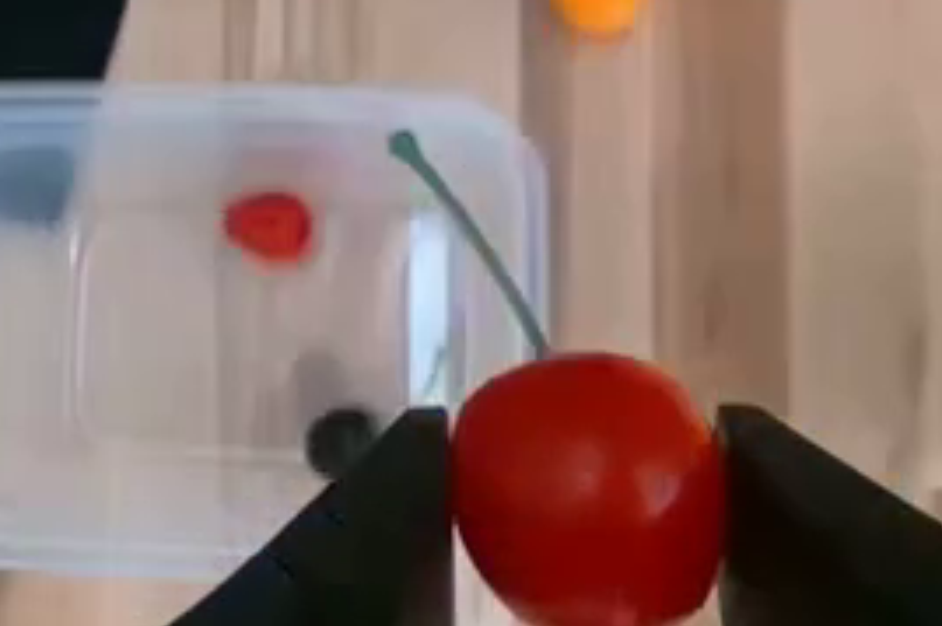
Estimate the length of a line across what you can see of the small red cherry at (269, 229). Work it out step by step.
Real span ≈ 2.7 cm
Opposite edges: (225, 229), (313, 229)
Apparent span = 313 - 225 = 88 px
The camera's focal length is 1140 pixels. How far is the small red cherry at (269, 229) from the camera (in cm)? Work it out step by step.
Depth = focal length * real span / apparent span = 1140 * 2.7 / 88 = 35.0 cm
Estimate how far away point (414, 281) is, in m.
0.372
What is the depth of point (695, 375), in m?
0.369
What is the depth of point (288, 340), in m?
0.372
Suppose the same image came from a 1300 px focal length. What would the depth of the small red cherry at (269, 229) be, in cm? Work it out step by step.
Depth = focal length * real span / apparent span = 1300 * 2.7 / 88 = 39.9 cm
